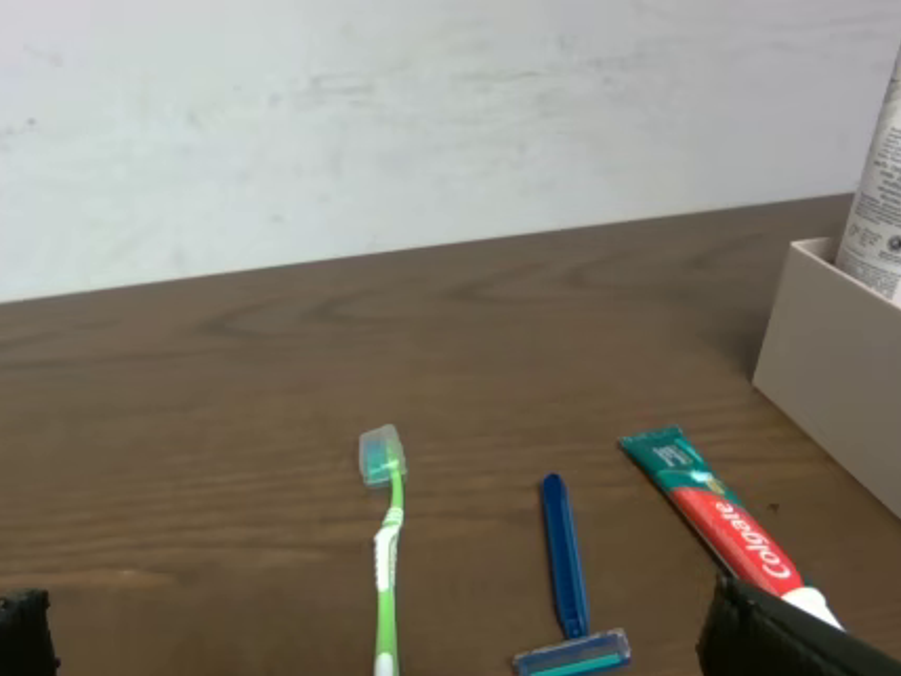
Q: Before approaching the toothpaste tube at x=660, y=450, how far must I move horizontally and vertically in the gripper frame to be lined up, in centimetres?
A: 15.3 centimetres to the right, then 11.5 centimetres down
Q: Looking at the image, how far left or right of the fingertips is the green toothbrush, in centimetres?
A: 0.9 centimetres to the right
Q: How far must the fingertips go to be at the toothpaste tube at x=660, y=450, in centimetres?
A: 29.8 centimetres
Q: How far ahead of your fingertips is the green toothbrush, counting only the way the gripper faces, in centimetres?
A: 24.9 centimetres
